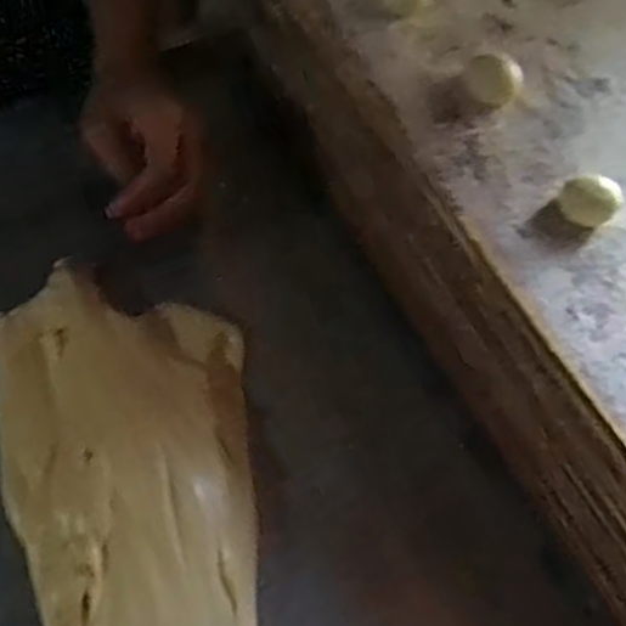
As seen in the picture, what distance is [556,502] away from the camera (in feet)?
1.711

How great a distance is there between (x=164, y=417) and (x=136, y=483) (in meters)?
0.045

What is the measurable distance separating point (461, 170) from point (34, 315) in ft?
0.942

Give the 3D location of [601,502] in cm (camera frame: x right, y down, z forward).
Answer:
(16.6, 11.1, 48.1)

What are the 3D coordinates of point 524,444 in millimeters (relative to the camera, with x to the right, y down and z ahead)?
(133, 84, 524)

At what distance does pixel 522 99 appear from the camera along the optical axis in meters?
0.534

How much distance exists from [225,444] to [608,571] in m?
0.246

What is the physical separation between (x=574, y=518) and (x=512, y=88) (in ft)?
0.887

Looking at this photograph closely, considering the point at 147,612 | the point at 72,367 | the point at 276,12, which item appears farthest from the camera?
the point at 276,12

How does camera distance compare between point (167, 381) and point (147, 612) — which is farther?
point (167, 381)

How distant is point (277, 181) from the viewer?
2.040 ft

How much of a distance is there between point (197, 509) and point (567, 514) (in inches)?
9.08

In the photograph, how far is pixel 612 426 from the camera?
442 millimetres

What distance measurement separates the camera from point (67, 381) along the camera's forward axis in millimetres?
504

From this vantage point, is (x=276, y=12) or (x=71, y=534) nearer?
(x=71, y=534)

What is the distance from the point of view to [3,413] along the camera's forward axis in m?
0.507

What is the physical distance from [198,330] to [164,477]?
11.7 cm

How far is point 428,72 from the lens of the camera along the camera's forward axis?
1.764 ft

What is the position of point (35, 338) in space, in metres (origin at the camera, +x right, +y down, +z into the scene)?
(-0.183, 0.017, 0.519)

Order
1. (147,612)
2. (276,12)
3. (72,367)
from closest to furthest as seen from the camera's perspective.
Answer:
(147,612) → (72,367) → (276,12)

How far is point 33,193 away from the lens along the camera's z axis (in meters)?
0.604

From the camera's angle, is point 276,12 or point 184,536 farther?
point 276,12

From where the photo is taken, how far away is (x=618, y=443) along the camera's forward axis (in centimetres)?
44.3
